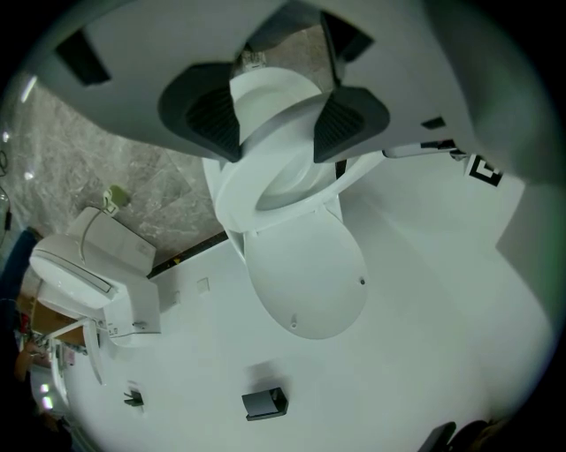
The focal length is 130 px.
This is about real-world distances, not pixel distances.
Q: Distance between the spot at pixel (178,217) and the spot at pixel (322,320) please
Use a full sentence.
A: The estimated distance from the spot at pixel (322,320) to the spot at pixel (178,217) is 35.3in.
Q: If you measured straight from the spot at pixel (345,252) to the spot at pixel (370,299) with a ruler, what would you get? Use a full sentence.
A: In the real scene, the spot at pixel (345,252) and the spot at pixel (370,299) are separated by 14.9in, point to point.
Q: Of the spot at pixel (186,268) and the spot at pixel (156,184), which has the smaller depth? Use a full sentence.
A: Weighing the spot at pixel (186,268) against the spot at pixel (156,184) for camera distance, the nearer is the spot at pixel (156,184).
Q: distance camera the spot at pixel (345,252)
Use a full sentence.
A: The image puts the spot at pixel (345,252) at a depth of 16.2in.
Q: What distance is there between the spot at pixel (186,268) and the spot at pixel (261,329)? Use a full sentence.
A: Measured in 3D, the distance from the spot at pixel (186,268) to the spot at pixel (261,329) is 26.2in.
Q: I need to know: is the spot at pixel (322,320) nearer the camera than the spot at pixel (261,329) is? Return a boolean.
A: True
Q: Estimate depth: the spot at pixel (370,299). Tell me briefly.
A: The depth of the spot at pixel (370,299) is 20.9in.
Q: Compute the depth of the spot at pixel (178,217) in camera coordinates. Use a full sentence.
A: The range from the camera to the spot at pixel (178,217) is 28.0in.
